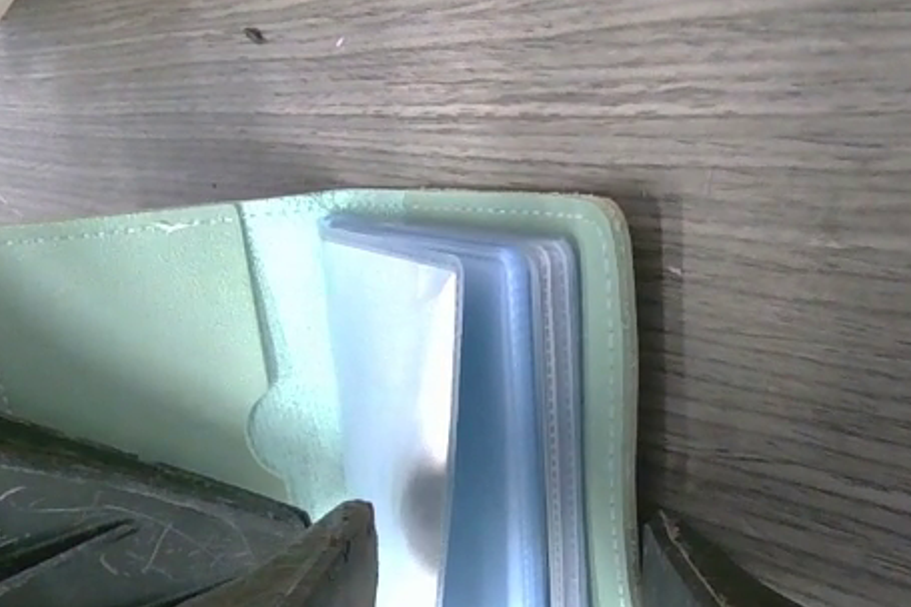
Input: How deep is the sage-green cover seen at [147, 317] relative to the fingertips, in the gripper's pointing direction? I need it in mm. Answer in JSON.
Output: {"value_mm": 48}
Input: Which direction, left or right, aligns the end effector with the sage-green cover? Answer in JSON.
Output: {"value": "left"}
